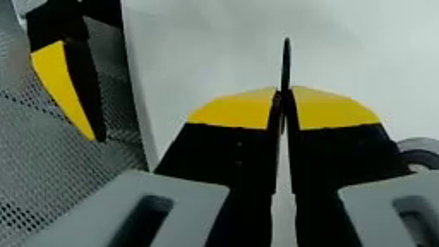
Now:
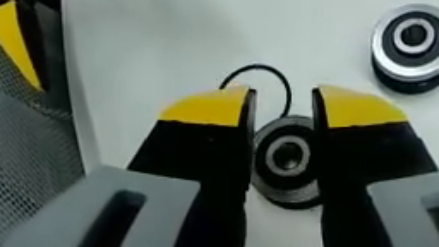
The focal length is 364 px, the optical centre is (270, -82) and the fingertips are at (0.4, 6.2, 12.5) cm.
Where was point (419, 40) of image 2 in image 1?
out of view
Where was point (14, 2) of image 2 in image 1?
[61, 42]
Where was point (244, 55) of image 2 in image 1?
[354, 55]
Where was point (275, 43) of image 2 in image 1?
[381, 41]
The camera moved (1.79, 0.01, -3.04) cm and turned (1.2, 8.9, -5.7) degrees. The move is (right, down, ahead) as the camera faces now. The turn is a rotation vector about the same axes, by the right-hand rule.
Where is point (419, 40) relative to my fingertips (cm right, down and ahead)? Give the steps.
Match in image 1: out of view, so can't triangulate
Estimated depth ≈ 15.3 cm
Right of the camera ≈ 6.9 cm
Down from the camera ≈ 5.7 cm
From the fingertips = (right, down, depth) − fingertips = (6.9, 5.7, 15.3) − (0.4, 6.2, 12.5) = (6.5, -0.5, 2.8) cm
Between the fingers? no
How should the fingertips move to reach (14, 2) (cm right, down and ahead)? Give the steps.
Match in image 1: (61, 42)
Lens distortion: too large to triangulate
Estimated depth ≈ 14.7 cm
Right of the camera ≈ -12.9 cm
Down from the camera ≈ 4.3 cm
From the fingertips = (right, down, depth) − fingertips = (-12.9, 4.3, 14.7) − (0.4, 6.2, 12.5) = (-13.3, -1.9, 2.2) cm
Between the fingers? no
